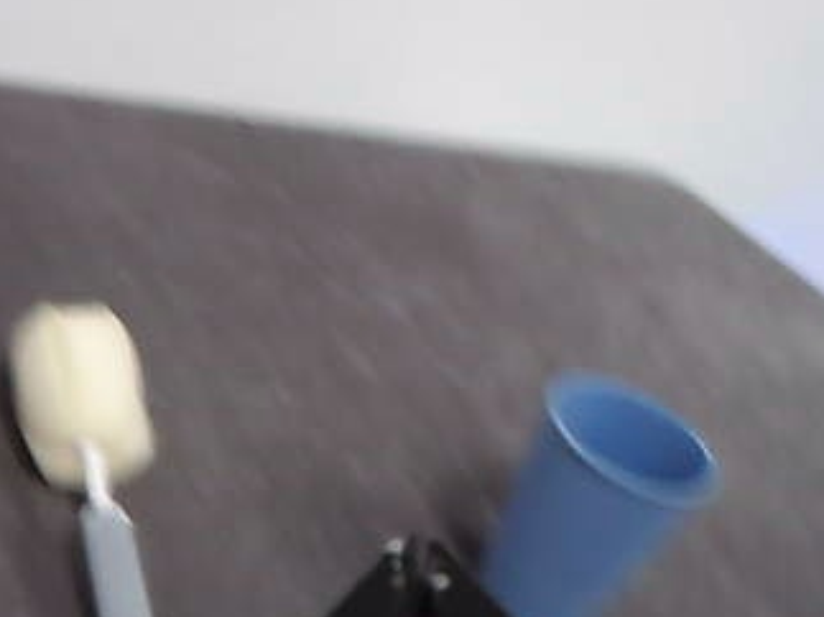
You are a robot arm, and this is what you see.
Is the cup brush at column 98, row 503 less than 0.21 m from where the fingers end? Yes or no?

No.

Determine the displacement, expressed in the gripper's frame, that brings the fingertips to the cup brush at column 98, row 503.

Left: 0.131 m, down: 0.156 m, forward: 0.310 m.

